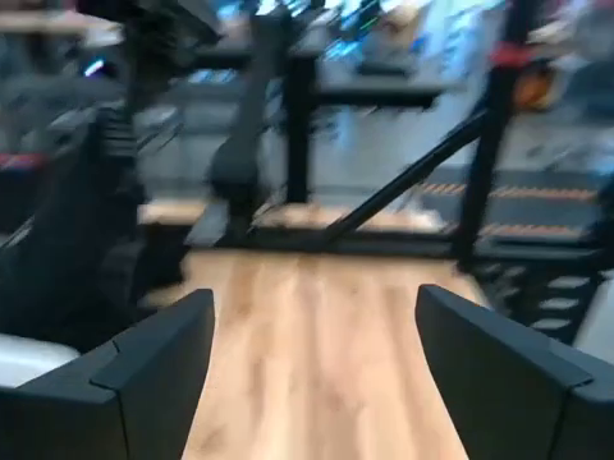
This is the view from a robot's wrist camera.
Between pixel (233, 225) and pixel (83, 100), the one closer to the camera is pixel (233, 225).
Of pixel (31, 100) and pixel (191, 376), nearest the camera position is pixel (191, 376).
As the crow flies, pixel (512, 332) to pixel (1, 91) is 3044 millimeters.
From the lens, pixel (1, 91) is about 2342 millimeters away.
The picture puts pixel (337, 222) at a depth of 690 millimeters.
